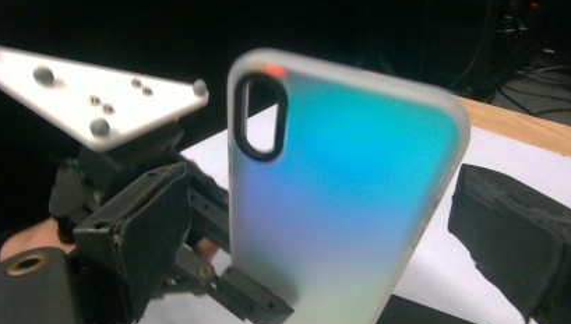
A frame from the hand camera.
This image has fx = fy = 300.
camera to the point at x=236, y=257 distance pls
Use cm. ~15.1 centimetres
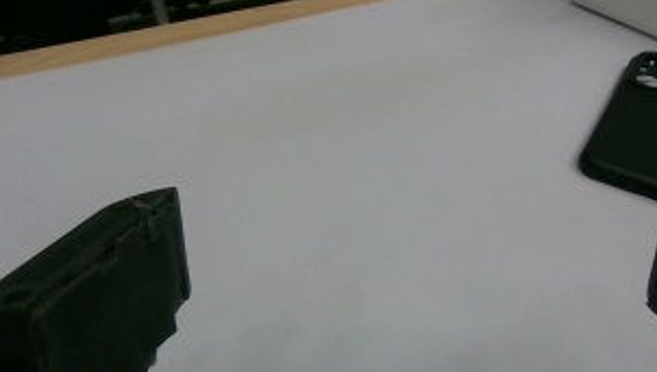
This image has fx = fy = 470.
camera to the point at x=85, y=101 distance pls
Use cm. ~33.0 centimetres
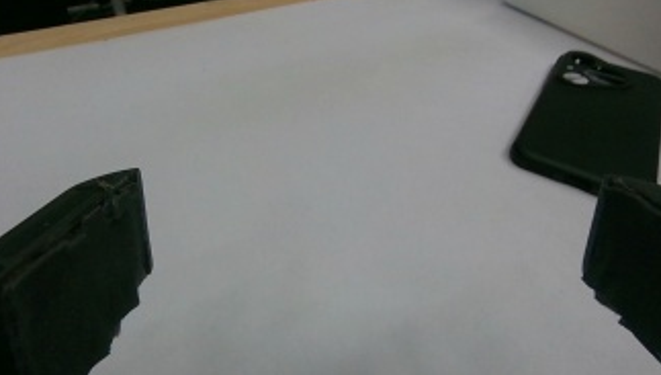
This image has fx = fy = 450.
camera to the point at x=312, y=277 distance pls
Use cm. ~19.9 centimetres
